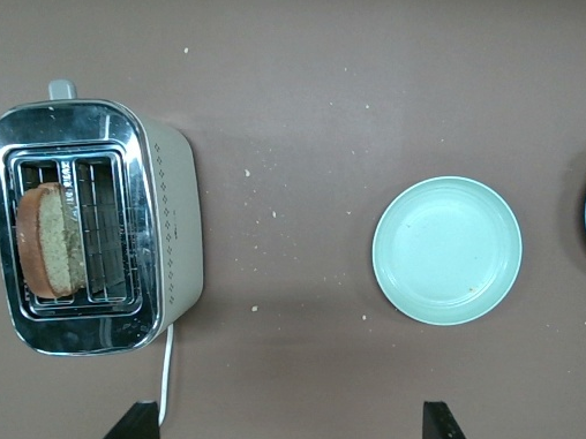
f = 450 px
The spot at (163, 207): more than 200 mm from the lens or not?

yes

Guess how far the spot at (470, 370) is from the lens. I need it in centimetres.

60.3 cm

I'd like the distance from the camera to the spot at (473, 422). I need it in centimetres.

60.6 cm

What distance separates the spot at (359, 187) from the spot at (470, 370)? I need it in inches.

11.9 in

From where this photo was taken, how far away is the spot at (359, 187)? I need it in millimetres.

598 mm

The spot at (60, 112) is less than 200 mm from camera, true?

no

